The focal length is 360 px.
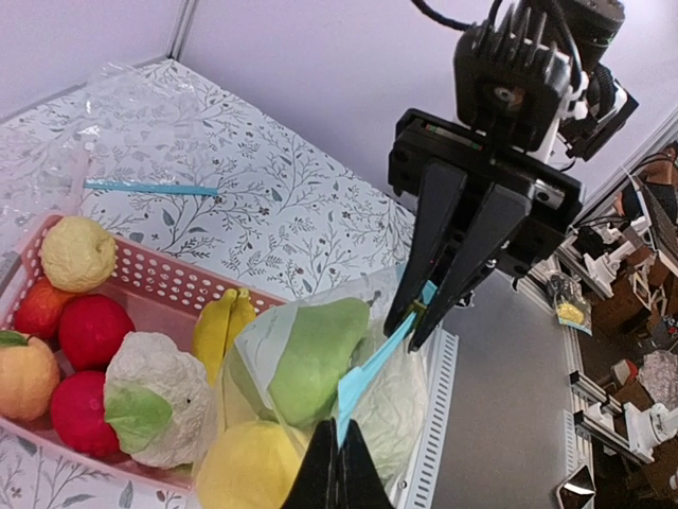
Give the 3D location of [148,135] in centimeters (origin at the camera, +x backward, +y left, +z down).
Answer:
(-53.7, 31.7, -19.4)

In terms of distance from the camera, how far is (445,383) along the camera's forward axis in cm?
51.3

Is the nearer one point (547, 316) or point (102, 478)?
point (102, 478)

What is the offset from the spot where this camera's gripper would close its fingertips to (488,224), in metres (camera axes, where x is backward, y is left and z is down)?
(-0.049, -0.064, -0.063)

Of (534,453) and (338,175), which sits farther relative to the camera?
(338,175)

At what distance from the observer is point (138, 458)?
0.207 meters

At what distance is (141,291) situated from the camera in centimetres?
36.4

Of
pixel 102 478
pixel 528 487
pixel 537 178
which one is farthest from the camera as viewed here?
pixel 528 487

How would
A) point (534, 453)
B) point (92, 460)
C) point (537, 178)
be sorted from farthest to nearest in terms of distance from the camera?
point (534, 453) > point (92, 460) > point (537, 178)

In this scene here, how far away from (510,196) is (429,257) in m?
0.044

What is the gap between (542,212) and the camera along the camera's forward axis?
157 millimetres

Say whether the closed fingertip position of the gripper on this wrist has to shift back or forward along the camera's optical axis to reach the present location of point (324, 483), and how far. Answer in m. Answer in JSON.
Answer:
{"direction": "back", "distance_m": 0.030}

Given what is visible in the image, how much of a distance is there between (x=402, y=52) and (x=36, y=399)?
76.6 centimetres

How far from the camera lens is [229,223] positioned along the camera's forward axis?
509mm

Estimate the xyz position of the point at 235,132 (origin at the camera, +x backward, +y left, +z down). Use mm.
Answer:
(-656, 193, -227)

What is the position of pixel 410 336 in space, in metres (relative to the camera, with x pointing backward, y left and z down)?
(-0.159, -0.034, 0.040)

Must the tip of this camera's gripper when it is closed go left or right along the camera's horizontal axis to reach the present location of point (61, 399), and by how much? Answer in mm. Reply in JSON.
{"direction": "left", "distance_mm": 221}

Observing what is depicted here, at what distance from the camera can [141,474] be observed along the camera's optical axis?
0.205 m

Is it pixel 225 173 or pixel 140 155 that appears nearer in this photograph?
pixel 140 155

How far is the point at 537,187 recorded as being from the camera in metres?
0.149

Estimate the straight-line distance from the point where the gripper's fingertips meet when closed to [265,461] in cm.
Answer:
5.9

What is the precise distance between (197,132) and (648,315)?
4168mm

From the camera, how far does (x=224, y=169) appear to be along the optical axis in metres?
0.574

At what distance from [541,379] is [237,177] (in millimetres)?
712

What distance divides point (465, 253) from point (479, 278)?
36mm

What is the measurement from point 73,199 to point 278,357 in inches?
15.64

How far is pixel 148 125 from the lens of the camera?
55.1 cm
